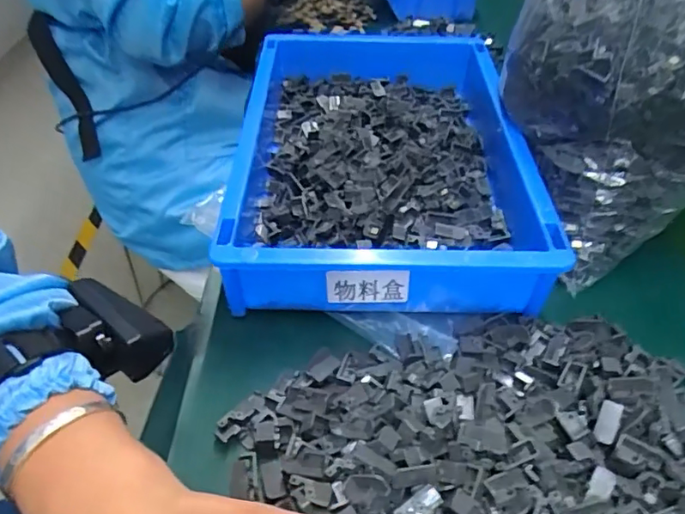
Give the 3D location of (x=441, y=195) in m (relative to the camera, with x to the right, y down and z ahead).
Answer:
(0.073, -0.045, 0.397)

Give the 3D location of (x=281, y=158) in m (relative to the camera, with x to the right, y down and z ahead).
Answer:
(-0.051, -0.081, 0.444)

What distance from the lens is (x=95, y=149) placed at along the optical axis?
75.1 centimetres

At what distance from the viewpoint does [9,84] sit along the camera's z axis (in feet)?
4.876

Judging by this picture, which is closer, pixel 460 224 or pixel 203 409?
pixel 203 409

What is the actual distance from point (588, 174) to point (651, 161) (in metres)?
0.040

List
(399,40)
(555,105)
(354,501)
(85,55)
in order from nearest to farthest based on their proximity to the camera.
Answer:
(354,501), (555,105), (399,40), (85,55)

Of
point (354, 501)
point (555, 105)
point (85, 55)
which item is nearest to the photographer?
point (354, 501)

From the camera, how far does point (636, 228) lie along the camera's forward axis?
37.7 cm

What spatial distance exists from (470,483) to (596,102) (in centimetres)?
23.7

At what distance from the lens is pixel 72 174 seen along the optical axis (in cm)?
158.9

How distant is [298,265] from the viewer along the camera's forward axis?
0.304 m

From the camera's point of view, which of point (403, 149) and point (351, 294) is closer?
point (351, 294)

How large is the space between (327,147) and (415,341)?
0.607 feet

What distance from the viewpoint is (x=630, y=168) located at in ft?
1.173

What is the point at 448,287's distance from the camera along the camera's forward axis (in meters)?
0.331

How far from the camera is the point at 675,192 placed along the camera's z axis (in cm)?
36.6

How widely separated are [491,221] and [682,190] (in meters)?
0.128

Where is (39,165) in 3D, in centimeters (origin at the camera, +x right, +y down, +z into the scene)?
(-88.2, -26.6, 155.9)

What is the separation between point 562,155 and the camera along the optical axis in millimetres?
378

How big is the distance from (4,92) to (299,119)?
139.0 centimetres

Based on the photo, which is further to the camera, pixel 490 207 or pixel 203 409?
pixel 490 207

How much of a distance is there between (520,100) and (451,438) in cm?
23.9
